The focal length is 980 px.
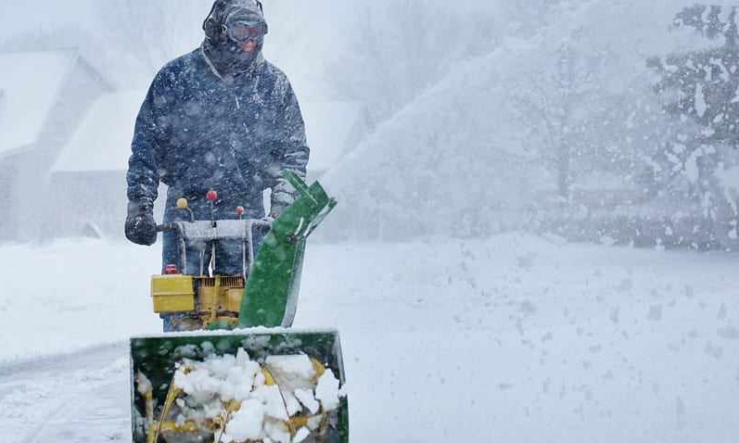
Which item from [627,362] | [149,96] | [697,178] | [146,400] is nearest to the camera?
[146,400]

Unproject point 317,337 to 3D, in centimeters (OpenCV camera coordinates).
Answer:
(-19, 43, 366)

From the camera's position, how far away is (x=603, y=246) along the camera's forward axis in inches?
728

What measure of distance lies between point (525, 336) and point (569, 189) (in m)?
12.9

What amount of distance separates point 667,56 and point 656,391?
13.3m

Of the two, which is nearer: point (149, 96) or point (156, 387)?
point (156, 387)

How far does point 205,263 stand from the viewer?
4.33 m

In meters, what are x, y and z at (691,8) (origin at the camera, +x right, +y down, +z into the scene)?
(5.80, -3.84, 17.43)

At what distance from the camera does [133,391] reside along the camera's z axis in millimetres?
3585

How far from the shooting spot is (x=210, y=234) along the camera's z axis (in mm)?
4075

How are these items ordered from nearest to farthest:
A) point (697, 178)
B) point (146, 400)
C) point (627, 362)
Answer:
1. point (146, 400)
2. point (627, 362)
3. point (697, 178)

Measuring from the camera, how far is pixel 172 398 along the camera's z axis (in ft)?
11.7

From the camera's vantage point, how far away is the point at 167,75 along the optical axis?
184 inches

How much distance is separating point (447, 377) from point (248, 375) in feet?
9.38

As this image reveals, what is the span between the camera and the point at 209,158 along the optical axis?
4.73 m

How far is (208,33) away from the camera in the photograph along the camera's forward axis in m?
4.59

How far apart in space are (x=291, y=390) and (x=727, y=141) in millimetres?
14790

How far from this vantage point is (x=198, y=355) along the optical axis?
11.8 feet

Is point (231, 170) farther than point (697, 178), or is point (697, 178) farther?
point (697, 178)

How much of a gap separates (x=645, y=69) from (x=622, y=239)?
11.1 ft

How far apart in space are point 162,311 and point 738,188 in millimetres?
16442

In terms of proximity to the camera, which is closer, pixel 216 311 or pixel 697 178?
pixel 216 311

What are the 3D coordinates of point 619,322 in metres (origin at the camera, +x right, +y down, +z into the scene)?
(1.84, 0.74, 7.15)
